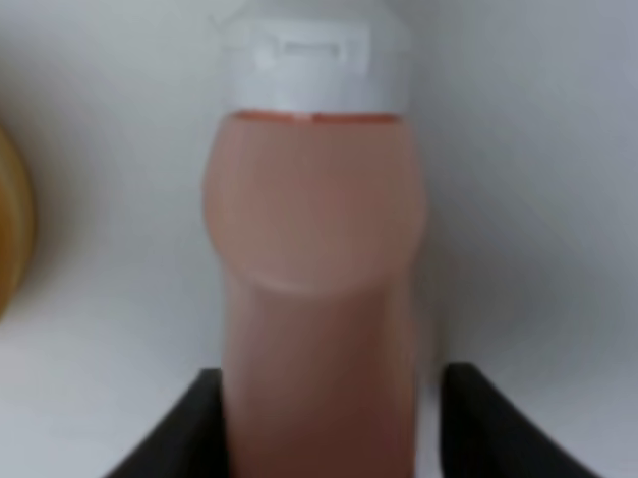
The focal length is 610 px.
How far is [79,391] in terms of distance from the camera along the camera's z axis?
0.130 metres

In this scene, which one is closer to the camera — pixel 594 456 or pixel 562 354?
pixel 594 456

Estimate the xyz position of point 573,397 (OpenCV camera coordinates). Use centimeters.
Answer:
(4.3, 2.7, 10.5)

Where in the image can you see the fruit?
(2, 239)

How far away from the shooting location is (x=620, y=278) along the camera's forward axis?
0.119 m

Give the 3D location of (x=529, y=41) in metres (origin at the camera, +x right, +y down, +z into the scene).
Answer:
(0.037, -0.034, 0.108)

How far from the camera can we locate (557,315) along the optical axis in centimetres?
12.1

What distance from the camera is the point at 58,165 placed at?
0.118 metres

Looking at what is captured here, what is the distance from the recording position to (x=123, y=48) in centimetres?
11.1

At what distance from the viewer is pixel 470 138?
0.370 ft

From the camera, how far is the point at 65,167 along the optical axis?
118 millimetres

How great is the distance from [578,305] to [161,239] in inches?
3.25

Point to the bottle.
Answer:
(313, 301)

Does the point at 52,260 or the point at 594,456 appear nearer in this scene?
the point at 594,456

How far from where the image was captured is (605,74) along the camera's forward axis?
109 mm

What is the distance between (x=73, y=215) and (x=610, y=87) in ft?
0.335

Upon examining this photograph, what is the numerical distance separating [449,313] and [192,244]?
0.053 meters
